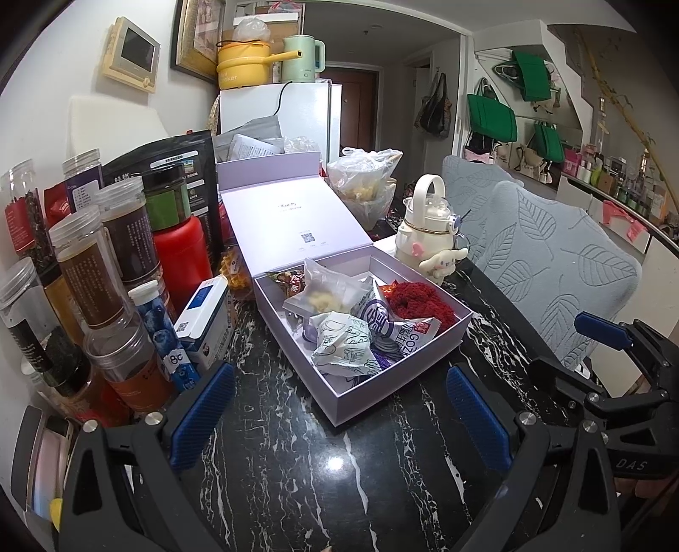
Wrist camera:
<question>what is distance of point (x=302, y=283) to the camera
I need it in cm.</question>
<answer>36</answer>
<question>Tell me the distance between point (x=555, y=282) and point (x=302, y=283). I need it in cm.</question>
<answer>51</answer>
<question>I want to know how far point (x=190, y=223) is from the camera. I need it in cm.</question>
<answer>30</answer>
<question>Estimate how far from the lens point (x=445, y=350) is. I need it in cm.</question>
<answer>32</answer>
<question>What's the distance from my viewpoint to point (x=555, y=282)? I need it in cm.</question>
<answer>41</answer>
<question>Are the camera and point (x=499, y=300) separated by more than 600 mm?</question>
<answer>no</answer>
